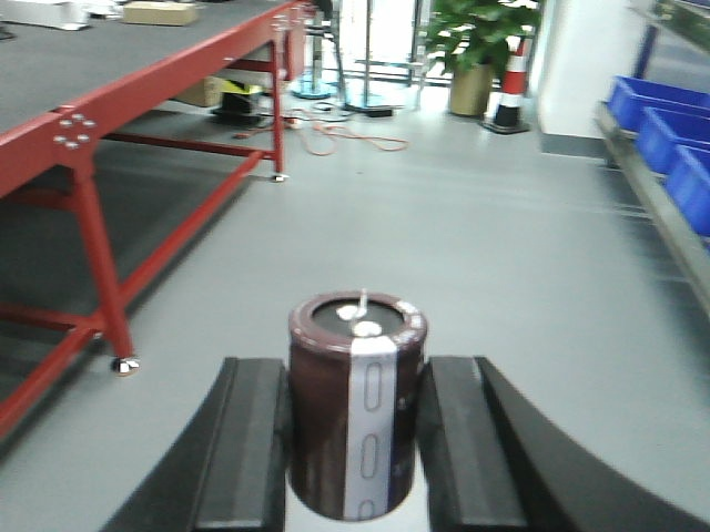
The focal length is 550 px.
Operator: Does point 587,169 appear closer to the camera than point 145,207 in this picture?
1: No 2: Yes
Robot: 1
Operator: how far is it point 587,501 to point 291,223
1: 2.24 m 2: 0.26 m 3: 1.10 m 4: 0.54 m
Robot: 1
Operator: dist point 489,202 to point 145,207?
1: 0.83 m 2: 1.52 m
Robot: 2
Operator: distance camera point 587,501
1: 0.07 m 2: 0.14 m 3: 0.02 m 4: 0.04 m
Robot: 1
